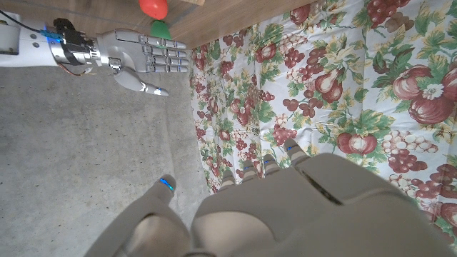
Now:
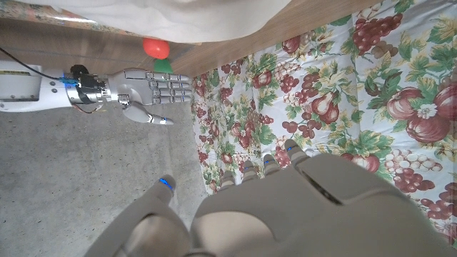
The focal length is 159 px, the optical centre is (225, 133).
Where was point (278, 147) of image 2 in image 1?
[276, 125]
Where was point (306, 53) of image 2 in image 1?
[315, 25]
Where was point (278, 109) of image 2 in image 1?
[280, 86]
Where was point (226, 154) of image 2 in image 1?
[223, 131]
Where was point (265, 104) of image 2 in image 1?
[267, 80]
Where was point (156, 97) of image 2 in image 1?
[150, 64]
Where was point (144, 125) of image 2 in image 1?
[140, 96]
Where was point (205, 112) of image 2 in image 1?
[204, 87]
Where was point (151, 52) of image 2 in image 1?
[147, 10]
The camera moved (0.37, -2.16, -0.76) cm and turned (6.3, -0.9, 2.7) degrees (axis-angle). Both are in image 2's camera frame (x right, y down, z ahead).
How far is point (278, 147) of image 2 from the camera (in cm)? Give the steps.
Match in image 1: (276, 125)
Lens distortion: small
Without the rotation = (276, 125) rotated by (-6.3, 0.9, -2.7) degrees = (279, 140)
Disparity in y = 140 - 147 = -7 px, too small to triangulate
Depth ≈ 63.9 cm
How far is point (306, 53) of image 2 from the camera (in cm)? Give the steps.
Match in image 1: (315, 25)
Lens distortion: small, but non-square pixels can throw off triangulation
Depth ≈ 51.3 cm
